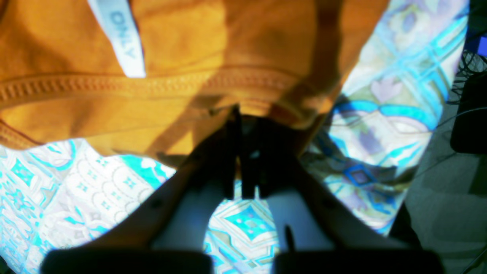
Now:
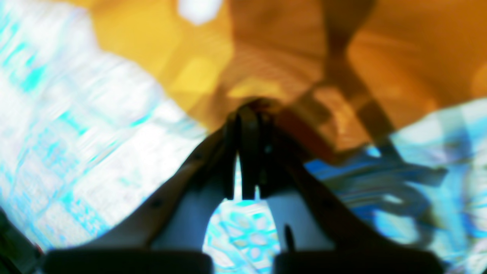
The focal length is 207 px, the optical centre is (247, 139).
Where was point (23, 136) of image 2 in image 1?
out of view
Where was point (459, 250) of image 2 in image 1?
hidden
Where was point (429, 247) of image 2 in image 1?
hidden
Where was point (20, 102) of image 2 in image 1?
out of view
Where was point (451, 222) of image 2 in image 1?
hidden
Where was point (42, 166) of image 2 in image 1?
[8, 213]
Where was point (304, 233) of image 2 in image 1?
on the gripper
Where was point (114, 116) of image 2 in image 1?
[51, 162]
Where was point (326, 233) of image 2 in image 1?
on the gripper
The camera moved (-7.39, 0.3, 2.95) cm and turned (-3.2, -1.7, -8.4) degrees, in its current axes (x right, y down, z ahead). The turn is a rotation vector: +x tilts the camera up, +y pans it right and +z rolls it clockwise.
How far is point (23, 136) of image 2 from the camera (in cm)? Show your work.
In image 1: out of view, so can't triangulate
Depth by eye ≈ 27.8 cm
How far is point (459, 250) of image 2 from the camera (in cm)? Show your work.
In image 1: hidden, so can't triangulate
Depth by eye ≈ 11.8 cm
